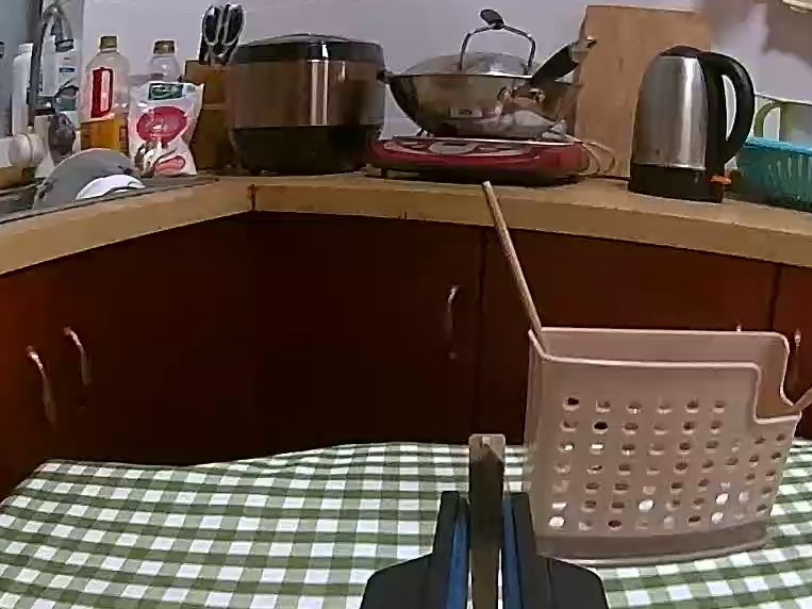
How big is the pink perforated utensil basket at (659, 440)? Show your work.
True size ≈ 15.6 cm
Edge pixels: (659, 559), (665, 330)
Apparent size = √((665 - 659)² + (559 - 330)²) = 229 px
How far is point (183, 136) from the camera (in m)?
1.03
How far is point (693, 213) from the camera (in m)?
0.77
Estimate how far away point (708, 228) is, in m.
0.72
